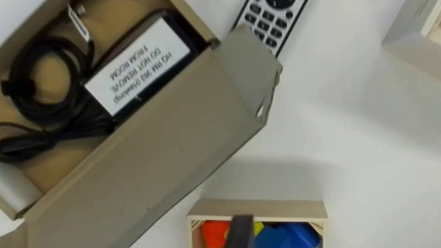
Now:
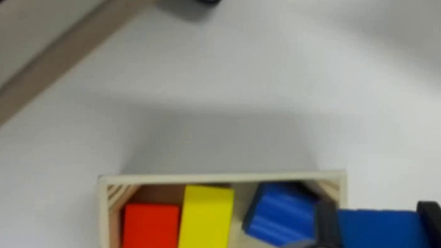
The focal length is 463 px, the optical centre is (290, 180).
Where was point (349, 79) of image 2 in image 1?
[345, 142]
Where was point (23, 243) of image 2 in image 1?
[151, 237]
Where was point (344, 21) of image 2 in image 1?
[343, 104]
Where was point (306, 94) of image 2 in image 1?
[316, 153]
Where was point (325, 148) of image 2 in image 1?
[327, 187]
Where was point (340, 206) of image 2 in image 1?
[324, 234]
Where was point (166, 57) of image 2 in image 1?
hidden
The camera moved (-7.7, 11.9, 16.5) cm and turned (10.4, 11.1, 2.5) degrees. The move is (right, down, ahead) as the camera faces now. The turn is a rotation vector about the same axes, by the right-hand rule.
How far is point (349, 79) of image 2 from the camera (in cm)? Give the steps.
In image 1: (345, 142)
Lens distortion: small
Corrected for the turn = (345, 142) rotated by (-10.4, -11.1, -2.5) degrees = (255, 226)
Shift in y = 226 - 79 = 147 px
Pixels from centre = 226 - 180 = 46 px
Depth = (focal length * move down - pixels from centre * move ahead) / shift = (463 * 11.9 - 46 * 16.5) / 147 = (5509.7 - 759) / 147 = 4750.7 / 147 = 32.3 cm
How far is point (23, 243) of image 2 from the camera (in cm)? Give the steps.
In image 1: (151, 237)
Lens distortion: small
Corrected for the turn = (151, 237) rotated by (-10.4, -11.1, -2.5) degrees = (42, 343)
Shift in y = 343 - 243 = 100 px
Pixels from centre = 343 - 180 = 163 px
Depth = (focal length * move down - pixels from centre * move ahead) / shift = (463 * 11.9 - 163 * 16.5) / 100 = (5509.7 - 2689.5) / 100 = 2820.2 / 100 = 28.2 cm
